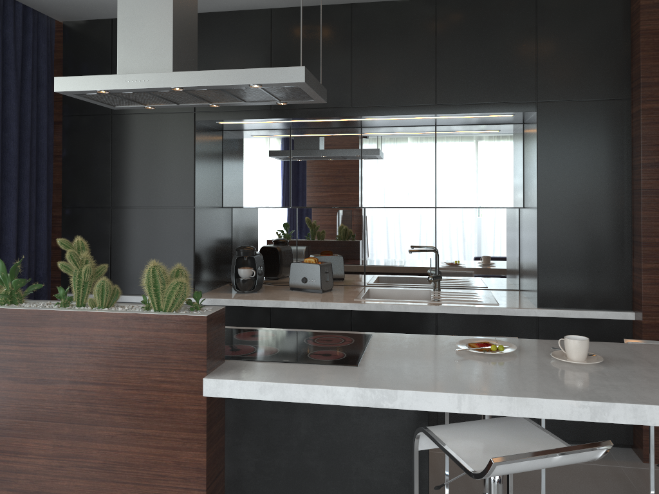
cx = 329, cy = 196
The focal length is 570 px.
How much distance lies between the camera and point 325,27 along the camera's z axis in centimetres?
343

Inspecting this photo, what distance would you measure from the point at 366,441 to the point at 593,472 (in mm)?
1550

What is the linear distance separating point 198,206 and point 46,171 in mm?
1002

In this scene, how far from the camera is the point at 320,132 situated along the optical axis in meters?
3.92

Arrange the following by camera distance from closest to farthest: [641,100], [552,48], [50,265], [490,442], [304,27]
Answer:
[490,442] < [641,100] < [552,48] < [304,27] < [50,265]

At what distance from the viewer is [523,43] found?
3225 millimetres

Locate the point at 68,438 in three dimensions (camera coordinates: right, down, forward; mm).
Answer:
(-930, 863, 2026)

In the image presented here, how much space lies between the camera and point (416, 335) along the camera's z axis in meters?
2.53

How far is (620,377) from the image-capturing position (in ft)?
6.29

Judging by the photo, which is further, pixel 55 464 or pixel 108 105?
pixel 108 105

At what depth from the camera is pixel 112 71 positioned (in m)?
3.68

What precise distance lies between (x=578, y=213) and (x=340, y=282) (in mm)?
1677

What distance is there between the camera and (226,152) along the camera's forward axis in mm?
4036

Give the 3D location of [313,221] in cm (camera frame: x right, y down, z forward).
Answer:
(-11, 18, 412)

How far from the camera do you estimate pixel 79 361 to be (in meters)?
2.02

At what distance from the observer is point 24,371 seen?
2.06 m

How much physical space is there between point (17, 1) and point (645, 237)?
12.5ft

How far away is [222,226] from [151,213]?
579 mm

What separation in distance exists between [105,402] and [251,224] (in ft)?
7.45

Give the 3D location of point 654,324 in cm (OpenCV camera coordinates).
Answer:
(169, 67, 295)

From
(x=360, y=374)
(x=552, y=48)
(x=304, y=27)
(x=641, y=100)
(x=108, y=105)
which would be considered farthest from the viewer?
(x=304, y=27)

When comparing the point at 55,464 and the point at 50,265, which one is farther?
the point at 50,265

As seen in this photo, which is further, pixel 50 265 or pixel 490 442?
pixel 50 265
